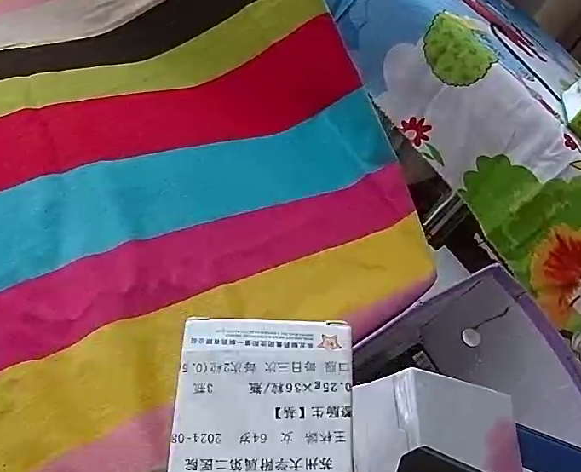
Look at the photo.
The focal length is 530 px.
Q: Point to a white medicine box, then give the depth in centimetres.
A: (261, 457), 10 centimeters
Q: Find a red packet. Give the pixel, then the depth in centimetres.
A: I'd need a view that shows the red packet, and this one doesn't.
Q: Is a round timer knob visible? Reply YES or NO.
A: NO
